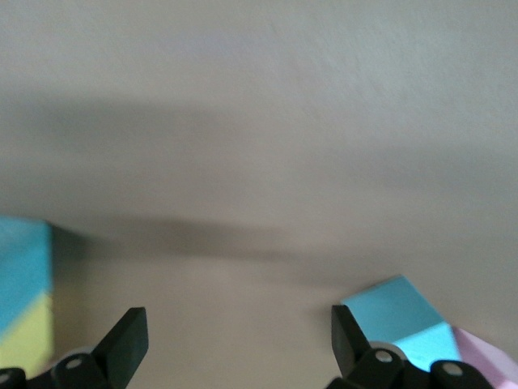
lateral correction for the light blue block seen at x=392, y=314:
Right.
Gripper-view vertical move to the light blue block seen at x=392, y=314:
Down.
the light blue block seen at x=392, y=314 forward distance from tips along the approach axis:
2.9 in.
